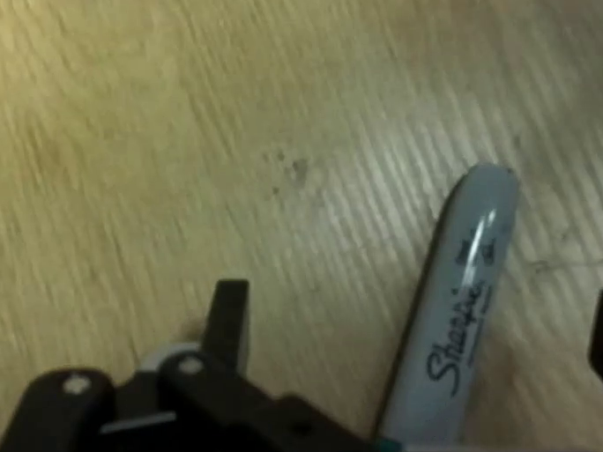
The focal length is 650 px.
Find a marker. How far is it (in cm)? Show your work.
Location: (428, 396)
Edges: (415, 302), (484, 321)
Size in the image = sqrt((484 - 415)**2 + (321 - 302)**2) = 72 px
True size ~ 2.0 cm
Distance from the camera = focal length * true size / size in the image = 650 * 2.0 / 72 = 18.1 cm
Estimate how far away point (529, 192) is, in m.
0.207
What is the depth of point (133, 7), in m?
0.214
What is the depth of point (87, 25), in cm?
21.3
